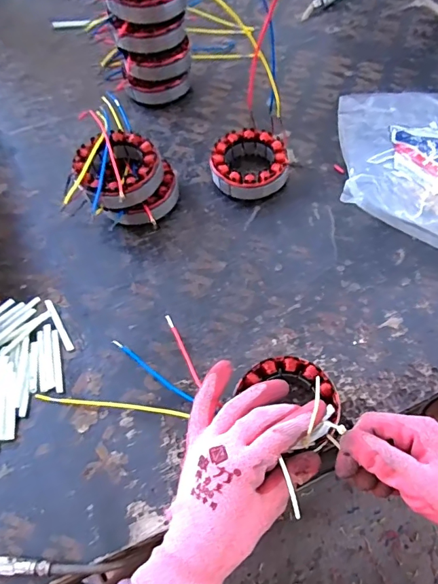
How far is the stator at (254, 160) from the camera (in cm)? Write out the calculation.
Edge pixels: (209, 164), (289, 164)
Physical span ≈ 9.2 cm
Span in pixels = 289 − 209 = 80 px
Focal length ≈ 440 px
Depth = focal length × physical span / span in pixels = 440 × 9.2 / 80 = 50.6 cm
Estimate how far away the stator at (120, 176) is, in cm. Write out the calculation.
Edge pixels: (71, 171), (163, 171)
Physical span ≈ 9.4 cm
Span in pixels = 163 − 71 = 92 px
Depth = focal length × physical span / span in pixels = 440 × 9.4 / 92 = 45.0 cm
